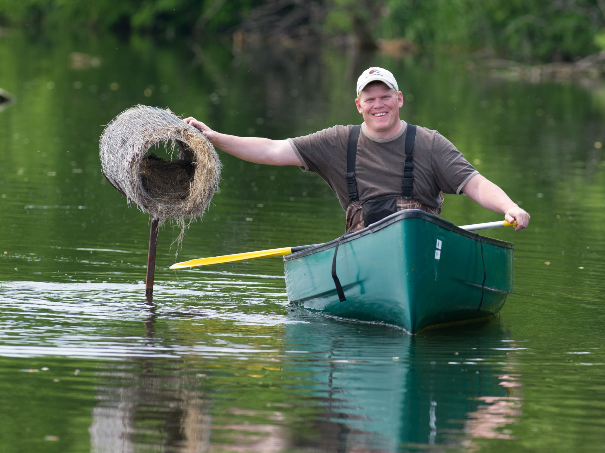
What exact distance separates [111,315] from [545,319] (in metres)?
2.90

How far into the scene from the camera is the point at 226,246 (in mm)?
17597

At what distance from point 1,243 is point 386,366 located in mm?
6163

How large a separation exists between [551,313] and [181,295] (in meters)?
2.50

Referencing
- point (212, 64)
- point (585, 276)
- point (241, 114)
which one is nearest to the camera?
point (585, 276)

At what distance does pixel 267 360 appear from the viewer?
11345mm

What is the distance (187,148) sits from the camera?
1367 cm

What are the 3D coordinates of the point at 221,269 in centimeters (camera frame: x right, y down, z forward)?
(-63, 33, 1641)

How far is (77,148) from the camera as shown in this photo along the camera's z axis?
96.0 ft

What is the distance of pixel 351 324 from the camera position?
13.5 m

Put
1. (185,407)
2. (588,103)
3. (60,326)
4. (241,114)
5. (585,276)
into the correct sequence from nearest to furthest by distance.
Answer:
(185,407), (60,326), (585,276), (241,114), (588,103)

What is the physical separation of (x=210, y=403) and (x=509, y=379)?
76.9 inches

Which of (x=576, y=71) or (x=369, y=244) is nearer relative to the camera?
(x=369, y=244)

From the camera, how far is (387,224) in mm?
12576

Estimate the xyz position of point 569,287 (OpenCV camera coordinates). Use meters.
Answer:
(1.98, 0.45, 15.76)

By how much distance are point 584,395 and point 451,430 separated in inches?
52.8

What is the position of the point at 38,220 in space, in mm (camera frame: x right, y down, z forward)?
(-2352, -54, 18949)

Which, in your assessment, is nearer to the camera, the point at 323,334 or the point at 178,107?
the point at 323,334

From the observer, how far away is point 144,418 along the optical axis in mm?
9308

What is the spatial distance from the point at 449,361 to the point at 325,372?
1.01m

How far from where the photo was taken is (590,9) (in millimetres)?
72390

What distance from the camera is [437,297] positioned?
12.9 m

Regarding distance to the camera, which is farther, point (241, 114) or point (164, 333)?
point (241, 114)
